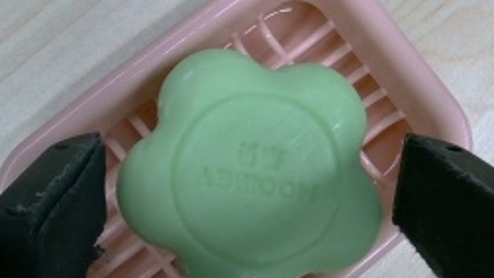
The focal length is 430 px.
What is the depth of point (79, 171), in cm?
8.1
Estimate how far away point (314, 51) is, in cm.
14.0
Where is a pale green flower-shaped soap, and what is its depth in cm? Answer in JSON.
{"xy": [246, 188], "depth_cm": 9.7}
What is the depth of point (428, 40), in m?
0.15
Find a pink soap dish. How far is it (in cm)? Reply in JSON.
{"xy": [298, 14], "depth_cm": 13.8}
